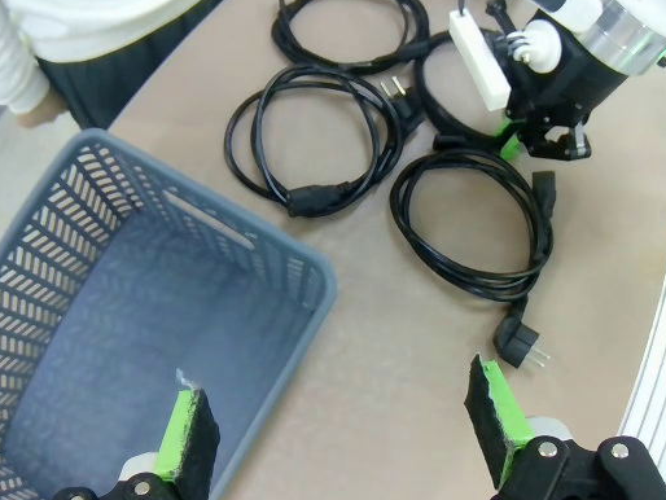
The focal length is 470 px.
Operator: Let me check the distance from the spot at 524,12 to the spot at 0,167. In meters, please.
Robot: 1.57
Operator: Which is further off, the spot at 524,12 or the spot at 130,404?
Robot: spot at 524,12
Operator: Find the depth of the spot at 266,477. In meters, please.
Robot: 0.36
